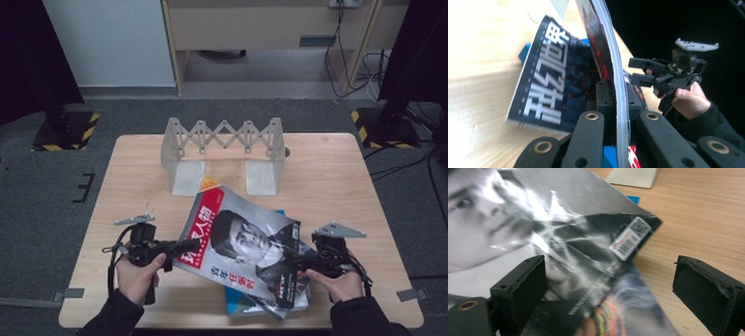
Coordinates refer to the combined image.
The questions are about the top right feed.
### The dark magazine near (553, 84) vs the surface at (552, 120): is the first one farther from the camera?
yep

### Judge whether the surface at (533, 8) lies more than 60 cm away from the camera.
nope

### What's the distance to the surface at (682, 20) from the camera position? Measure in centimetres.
It's roughly 103.9 cm from the lens.

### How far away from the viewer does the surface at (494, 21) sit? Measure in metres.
It's about 0.245 m away.

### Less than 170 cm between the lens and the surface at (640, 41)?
yep

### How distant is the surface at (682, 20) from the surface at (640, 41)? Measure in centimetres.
Just about 31.8 cm.

